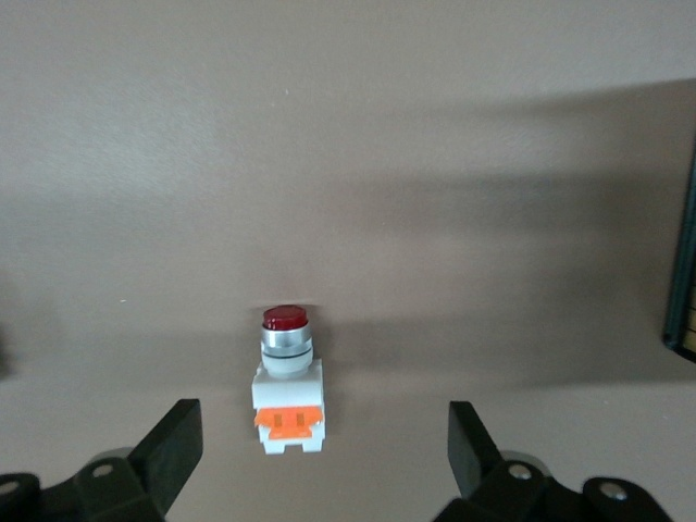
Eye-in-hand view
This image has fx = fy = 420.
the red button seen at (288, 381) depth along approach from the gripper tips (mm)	61
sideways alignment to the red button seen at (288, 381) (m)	0.02 to the left
